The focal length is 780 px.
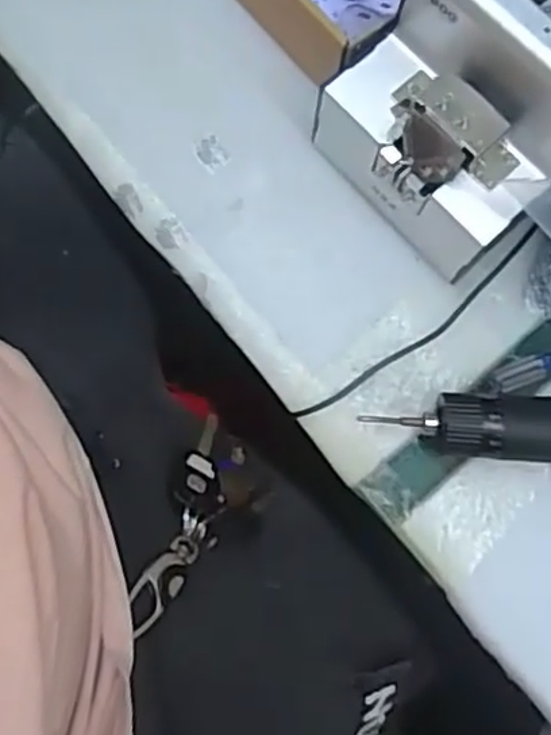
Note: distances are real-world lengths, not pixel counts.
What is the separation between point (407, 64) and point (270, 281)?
0.15 metres

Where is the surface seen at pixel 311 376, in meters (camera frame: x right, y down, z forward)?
(0.021, 0.002, 0.464)

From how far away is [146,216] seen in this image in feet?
1.54

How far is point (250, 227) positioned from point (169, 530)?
0.20 metres

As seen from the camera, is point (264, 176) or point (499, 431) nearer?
point (499, 431)

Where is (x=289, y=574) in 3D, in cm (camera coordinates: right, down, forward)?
(0.9, 13.1, 55.4)

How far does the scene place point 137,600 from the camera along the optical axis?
19.04 inches

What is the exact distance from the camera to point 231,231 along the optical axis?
471 millimetres

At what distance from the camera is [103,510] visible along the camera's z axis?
470mm

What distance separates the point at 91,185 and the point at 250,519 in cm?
27.8

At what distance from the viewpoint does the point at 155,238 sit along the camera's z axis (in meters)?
0.47

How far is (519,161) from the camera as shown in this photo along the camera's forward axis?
1.324 ft

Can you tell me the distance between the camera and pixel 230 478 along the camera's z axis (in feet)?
1.83

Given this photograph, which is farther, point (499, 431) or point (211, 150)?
point (211, 150)

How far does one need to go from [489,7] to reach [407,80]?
67 millimetres

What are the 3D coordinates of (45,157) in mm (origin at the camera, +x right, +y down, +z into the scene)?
(-183, -168, 599)

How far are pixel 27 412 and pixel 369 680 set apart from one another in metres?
0.29

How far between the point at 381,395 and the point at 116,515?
16.9 cm

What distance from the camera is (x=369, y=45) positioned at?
0.41 meters

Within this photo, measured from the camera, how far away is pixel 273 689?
21.03 inches
